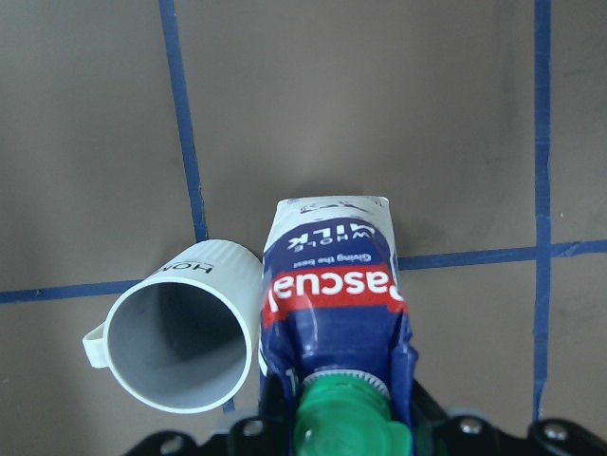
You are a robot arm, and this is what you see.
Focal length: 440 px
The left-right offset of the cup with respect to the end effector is 10 cm left.
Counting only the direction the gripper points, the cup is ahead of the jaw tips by 15 cm.
